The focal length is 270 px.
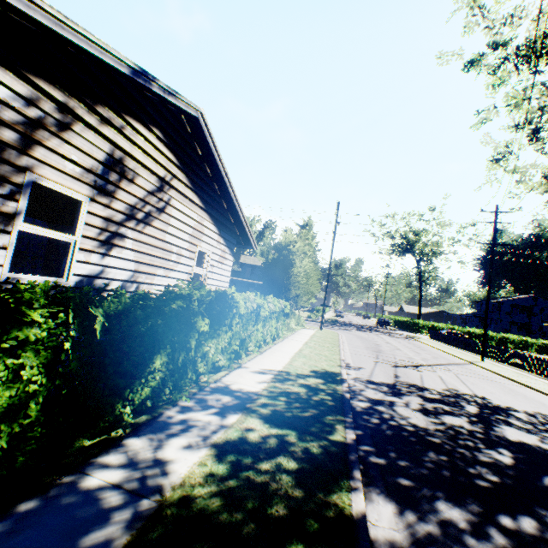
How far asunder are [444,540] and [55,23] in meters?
7.88

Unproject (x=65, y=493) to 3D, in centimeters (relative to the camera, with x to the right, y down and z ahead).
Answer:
(-209, 220, 274)

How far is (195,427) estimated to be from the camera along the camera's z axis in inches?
173

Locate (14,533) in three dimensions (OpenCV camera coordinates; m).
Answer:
(-2.15, 2.15, 2.27)

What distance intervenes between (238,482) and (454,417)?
21.5ft

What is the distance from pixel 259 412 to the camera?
5340 millimetres

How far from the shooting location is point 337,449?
14.5 ft

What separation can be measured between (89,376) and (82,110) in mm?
4293

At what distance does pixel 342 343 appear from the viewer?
60.7 ft

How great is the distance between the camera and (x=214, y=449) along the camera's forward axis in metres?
3.89

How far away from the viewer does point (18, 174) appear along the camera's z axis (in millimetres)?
3859

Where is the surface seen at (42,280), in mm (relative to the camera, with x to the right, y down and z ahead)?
(-3675, 102, 4348)

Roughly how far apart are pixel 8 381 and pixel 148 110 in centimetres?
574

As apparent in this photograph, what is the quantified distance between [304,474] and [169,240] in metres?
6.09

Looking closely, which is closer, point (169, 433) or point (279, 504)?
point (279, 504)

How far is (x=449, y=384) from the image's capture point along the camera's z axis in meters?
11.2

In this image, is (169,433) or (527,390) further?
(527,390)

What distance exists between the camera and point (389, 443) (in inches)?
202

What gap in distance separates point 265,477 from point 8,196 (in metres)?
5.10

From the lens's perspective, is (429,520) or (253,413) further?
(253,413)

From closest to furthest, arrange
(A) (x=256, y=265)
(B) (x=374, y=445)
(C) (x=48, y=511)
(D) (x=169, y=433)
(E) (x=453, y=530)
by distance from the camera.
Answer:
(C) (x=48, y=511) < (E) (x=453, y=530) < (D) (x=169, y=433) < (B) (x=374, y=445) < (A) (x=256, y=265)

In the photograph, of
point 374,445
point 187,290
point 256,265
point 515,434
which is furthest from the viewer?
point 256,265

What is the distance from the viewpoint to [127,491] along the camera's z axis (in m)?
2.90
